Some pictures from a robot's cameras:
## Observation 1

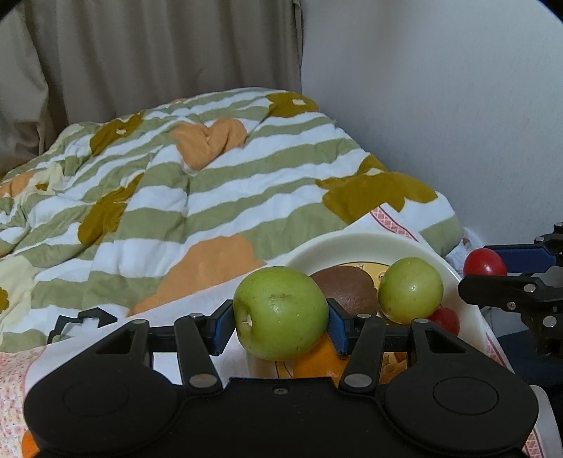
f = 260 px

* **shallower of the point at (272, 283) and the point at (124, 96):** The point at (272, 283).
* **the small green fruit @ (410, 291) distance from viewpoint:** 17.7 cm.
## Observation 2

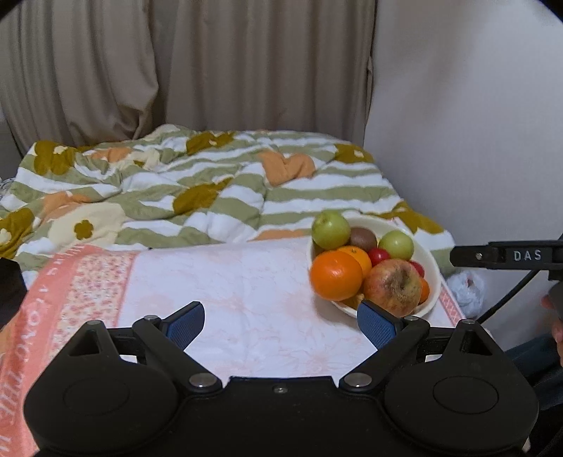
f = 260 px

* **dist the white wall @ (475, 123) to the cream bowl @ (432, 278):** 64.1 cm.
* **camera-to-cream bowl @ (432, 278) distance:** 33.4 cm.
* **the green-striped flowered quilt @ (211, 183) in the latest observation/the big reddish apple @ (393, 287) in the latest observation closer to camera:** The big reddish apple.
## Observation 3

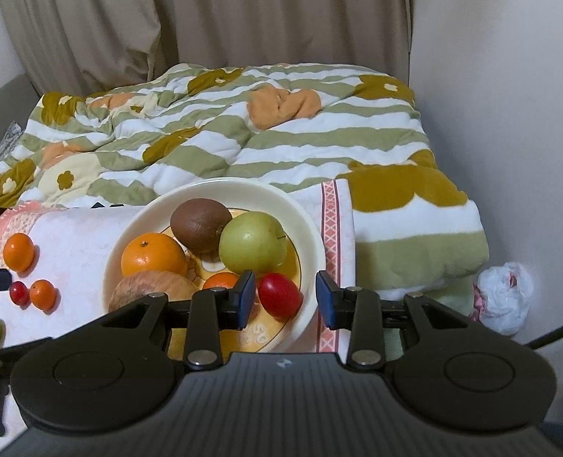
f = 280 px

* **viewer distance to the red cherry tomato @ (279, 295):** 19.3 cm.
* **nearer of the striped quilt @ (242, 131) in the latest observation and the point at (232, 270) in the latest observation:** The point at (232, 270) in the latest observation.
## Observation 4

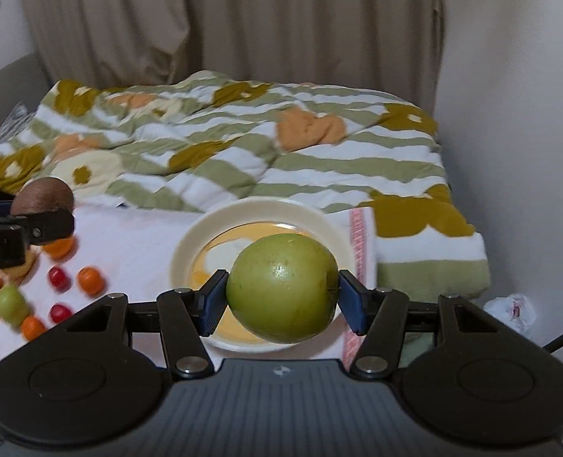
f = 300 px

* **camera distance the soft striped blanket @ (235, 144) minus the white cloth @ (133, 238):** 41.1 cm.
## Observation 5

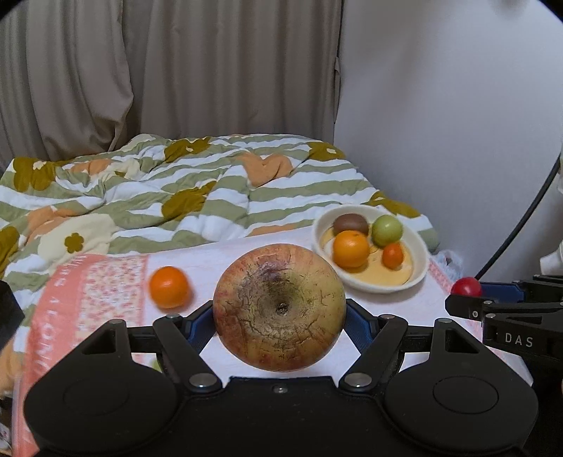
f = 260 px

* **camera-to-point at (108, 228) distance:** 65.8 cm.
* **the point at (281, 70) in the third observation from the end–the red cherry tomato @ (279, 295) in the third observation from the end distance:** 103.9 cm.
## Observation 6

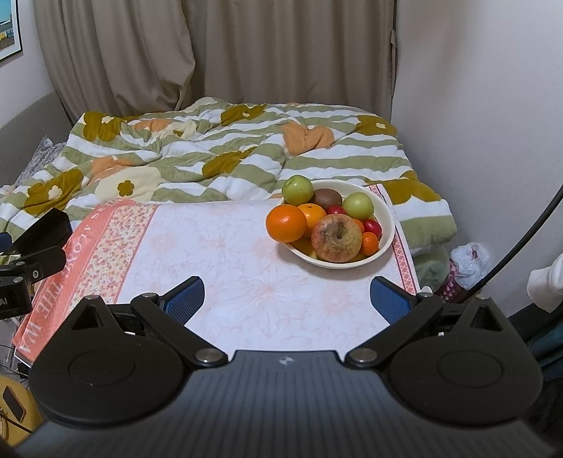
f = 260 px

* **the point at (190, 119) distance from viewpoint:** 121.5 cm.
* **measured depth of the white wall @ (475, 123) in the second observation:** 59.2 cm.
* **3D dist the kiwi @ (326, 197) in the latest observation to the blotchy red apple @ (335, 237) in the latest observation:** 11.3 cm.
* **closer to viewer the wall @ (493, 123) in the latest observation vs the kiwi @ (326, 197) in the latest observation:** The kiwi.
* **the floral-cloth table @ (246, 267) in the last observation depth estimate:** 39.7 cm.
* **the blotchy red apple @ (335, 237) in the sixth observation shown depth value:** 34.8 cm.
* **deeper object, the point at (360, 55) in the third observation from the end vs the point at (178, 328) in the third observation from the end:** The point at (360, 55) in the third observation from the end.
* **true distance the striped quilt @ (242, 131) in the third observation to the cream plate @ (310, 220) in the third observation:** 53.9 cm.
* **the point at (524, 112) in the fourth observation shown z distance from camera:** 51.6 cm.
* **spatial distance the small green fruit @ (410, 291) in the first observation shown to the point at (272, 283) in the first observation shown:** 11.4 cm.
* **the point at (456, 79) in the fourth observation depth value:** 87.1 cm.
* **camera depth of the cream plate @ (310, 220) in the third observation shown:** 23.1 cm.
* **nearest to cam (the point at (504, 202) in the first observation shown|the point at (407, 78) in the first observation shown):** The point at (504, 202) in the first observation shown.
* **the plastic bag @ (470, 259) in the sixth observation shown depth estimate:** 67.4 cm.
